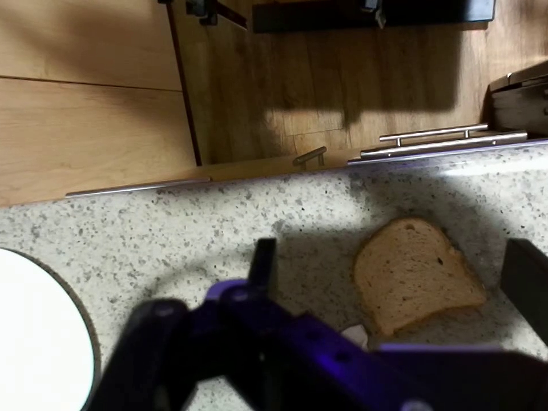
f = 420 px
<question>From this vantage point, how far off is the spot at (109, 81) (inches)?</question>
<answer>about 38.3in</answer>
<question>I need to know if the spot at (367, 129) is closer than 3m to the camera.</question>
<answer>yes</answer>
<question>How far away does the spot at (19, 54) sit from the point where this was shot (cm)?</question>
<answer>about 75.6cm</answer>
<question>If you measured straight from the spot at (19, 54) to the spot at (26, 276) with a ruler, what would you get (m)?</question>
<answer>about 0.467m</answer>
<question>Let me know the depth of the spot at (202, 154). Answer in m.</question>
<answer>about 1.380m</answer>
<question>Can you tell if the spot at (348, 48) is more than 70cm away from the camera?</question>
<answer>yes</answer>
